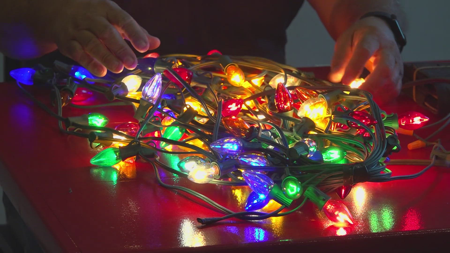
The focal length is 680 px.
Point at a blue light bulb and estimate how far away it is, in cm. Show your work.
Position in the image: (253, 159)
Opposite edges: (236, 157), (268, 161)
Span in the image = sqrt((268 - 236)^2 + (161 - 157)^2) = 32 px
Physical span: about 3.7 cm
Distance = focal length * physical span / span in the image = 680 * 3.7 / 32 = 78.6 cm
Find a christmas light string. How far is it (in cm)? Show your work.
Position in the image: (237, 128)
Opposite edges: (11, 74), (433, 162)
Span in the image = sqrt((433 - 11)^2 + (162 - 74)^2) = 431 px
Physical span: about 57.0 cm
Distance = focal length * physical span / span in the image = 680 * 57.0 / 431 = 89.9 cm
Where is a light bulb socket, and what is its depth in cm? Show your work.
Position in the image: (135, 150)
Opposite edges: (118, 150), (154, 151)
Span in the image = sqrt((154 - 118)^2 + (151 - 150)^2) = 36 px
Physical span: about 4.4 cm
Distance = focal length * physical span / span in the image = 680 * 4.4 / 36 = 83.1 cm
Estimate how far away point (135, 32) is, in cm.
102.3
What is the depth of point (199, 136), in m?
0.89
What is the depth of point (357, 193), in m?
0.81
